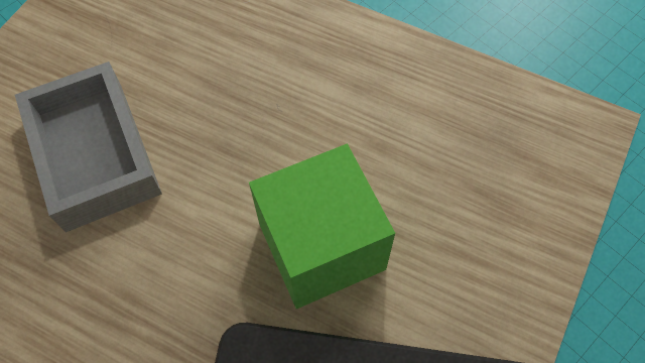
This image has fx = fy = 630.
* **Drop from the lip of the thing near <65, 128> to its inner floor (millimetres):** 14 mm
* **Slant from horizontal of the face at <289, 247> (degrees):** 0°
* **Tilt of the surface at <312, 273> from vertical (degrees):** 1°
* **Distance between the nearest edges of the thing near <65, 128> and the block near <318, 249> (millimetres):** 50 mm
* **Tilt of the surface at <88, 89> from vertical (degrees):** 0°
